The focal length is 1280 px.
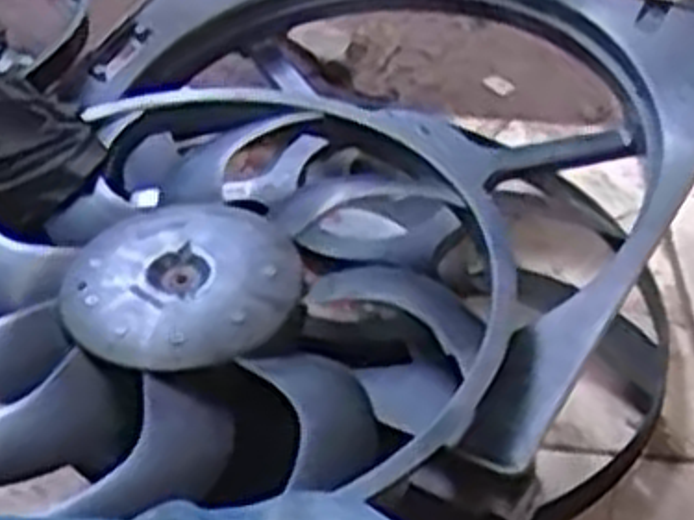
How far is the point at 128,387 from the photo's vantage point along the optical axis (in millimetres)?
731

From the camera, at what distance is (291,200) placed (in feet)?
3.091

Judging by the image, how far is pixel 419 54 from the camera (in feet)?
3.982

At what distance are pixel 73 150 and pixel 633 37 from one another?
406mm

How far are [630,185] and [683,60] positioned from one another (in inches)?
8.41

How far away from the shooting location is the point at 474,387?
27.93 inches

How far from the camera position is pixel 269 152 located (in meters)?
1.065

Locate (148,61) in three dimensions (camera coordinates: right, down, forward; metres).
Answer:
(-0.157, -0.157, 1.015)

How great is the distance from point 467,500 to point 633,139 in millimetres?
334

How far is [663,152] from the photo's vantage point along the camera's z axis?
88.8 cm

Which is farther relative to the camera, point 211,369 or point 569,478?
point 569,478

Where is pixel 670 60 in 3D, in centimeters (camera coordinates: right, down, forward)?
(22.7, -14.0, 90.1)

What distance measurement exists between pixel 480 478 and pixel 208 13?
477mm

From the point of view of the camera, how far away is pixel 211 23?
100.3cm

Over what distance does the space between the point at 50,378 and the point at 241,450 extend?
0.124 metres

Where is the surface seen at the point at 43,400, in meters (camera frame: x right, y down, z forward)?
(-0.177, 0.082, 0.746)

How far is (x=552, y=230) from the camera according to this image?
1.050m

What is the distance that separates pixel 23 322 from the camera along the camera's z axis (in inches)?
30.29

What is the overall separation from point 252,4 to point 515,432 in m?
0.443
